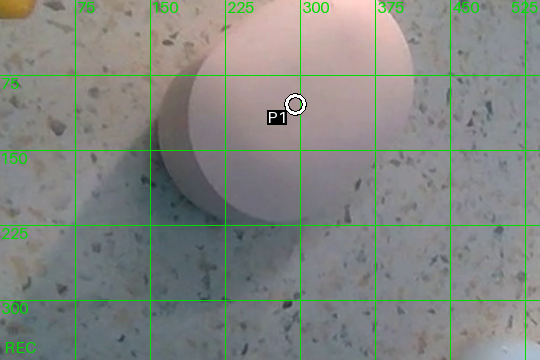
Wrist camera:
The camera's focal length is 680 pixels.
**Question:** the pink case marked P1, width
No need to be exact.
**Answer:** 4 centimeters

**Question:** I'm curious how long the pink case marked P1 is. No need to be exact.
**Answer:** 6 centimeters

